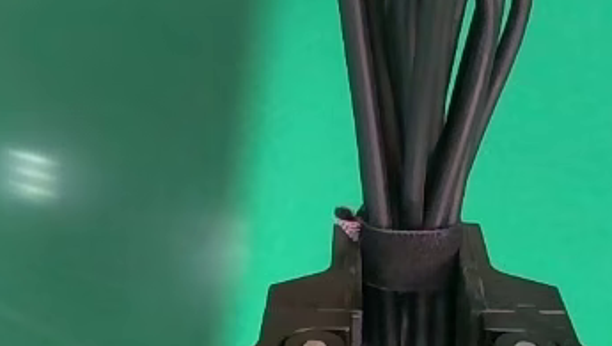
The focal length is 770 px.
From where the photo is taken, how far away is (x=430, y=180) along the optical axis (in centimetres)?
14.9

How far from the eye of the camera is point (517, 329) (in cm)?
12.3

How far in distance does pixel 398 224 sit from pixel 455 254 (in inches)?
0.49

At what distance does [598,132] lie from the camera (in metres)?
0.336

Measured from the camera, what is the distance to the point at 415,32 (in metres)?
0.143

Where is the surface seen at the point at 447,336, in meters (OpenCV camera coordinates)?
(0.028, 0.033, 0.150)

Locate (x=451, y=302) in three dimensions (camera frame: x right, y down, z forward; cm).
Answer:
(2.9, 2.6, 14.9)

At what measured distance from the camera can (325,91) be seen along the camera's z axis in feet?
1.356

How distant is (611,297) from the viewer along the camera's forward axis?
1.105ft

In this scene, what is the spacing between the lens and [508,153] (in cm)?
36.2

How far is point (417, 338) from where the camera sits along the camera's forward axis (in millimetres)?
150

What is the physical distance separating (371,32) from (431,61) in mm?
12

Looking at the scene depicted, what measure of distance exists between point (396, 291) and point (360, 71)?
0.042 meters

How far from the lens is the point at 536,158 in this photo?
353 mm

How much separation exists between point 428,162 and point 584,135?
8.60 inches

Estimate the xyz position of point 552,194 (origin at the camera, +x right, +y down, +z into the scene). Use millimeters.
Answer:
(114, 10, 350)
